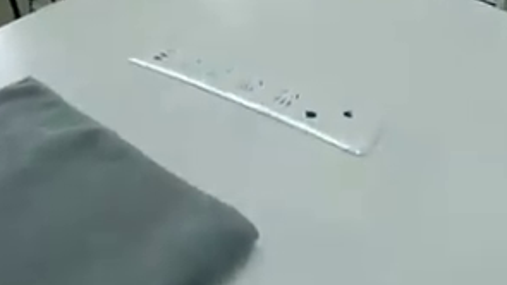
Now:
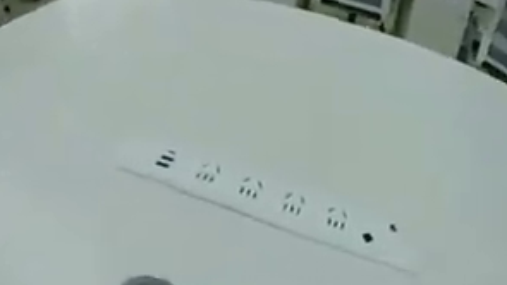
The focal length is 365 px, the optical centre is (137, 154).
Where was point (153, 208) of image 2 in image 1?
[136, 82]
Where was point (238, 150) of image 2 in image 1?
[227, 52]
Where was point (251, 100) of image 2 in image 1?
[264, 24]
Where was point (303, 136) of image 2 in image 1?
[296, 47]
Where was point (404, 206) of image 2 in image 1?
[377, 103]
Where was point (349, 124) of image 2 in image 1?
[352, 42]
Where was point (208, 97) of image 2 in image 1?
[227, 22]
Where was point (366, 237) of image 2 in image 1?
[313, 115]
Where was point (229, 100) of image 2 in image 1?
[244, 24]
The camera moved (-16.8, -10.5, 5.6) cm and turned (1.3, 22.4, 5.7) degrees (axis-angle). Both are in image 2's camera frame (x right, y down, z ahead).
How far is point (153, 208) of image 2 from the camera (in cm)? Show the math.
Same point in image 1: (136, 82)
Lens distortion: small
Without the rotation = (136, 82) rotated by (-1.3, -22.4, -5.7) degrees = (-22, 93)
Parallax in x = -22 - 153 = -175 px
Pixels from centre = -22 - 137 = -159 px
Depth = (focal length * move right - pixels from centre * move ahead) / parallax = (365 * (-16.8) - (-159) * 5.6) / (-175) = (-6132 - (-890.4)) / (-175) = -5241.6 / (-175) = 30.0 cm
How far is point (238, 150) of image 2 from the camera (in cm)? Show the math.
Same point in image 1: (227, 52)
Lens distortion: small
Without the rotation = (227, 52) rotated by (-1.3, -22.4, -5.7) degrees = (72, 61)
Parallax in x = 72 - 238 = -166 px
Pixels from centre = 72 - 137 = -65 px
Depth = (focal length * move right - pixels from centre * move ahead) / parallax = (365 * (-16.8) - (-65) * 5.6) / (-166) = (-6132 - (-364)) / (-166) = -5768 / (-166) = 34.7 cm
